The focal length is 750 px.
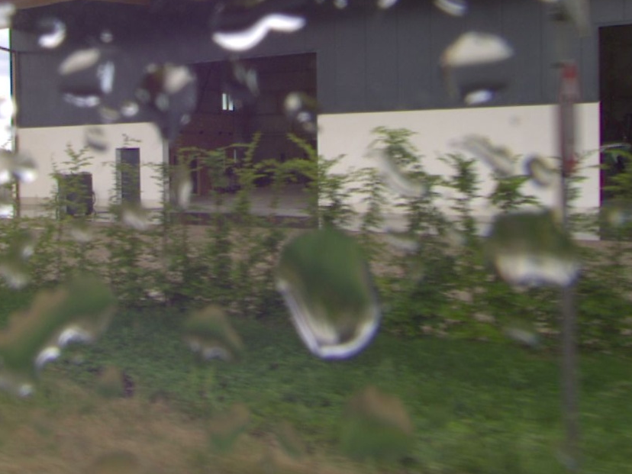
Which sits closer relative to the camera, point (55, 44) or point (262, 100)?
point (55, 44)

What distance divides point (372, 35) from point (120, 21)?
9.73 metres

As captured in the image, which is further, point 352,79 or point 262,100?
point 262,100

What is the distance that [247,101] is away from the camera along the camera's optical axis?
49268 mm

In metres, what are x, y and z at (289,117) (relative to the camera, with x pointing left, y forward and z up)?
(1.72, 48.50, 7.44)

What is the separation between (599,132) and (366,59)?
677cm

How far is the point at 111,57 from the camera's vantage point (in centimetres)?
2720

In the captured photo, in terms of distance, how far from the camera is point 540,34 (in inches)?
867

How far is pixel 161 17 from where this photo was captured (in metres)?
26.4

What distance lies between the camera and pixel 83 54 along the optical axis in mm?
27751

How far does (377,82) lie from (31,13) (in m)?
14.7

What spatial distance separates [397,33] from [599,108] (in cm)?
591

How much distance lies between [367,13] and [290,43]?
8.75 ft

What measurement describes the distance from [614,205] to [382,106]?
17.6m

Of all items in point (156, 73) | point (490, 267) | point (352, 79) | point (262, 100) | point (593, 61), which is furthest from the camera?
point (262, 100)

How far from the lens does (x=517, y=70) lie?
22.4 metres

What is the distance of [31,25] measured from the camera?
28.6 metres

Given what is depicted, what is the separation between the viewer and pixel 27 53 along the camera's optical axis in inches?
1131

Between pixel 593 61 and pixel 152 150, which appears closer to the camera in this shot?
pixel 593 61

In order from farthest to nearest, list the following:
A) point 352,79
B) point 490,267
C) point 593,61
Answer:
1. point 352,79
2. point 593,61
3. point 490,267

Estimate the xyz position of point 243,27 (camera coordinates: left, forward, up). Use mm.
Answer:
(2434, 25207, 6871)

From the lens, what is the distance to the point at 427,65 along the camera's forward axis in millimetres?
23199

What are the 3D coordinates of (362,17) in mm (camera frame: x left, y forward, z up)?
(-1412, 23778, 6624)
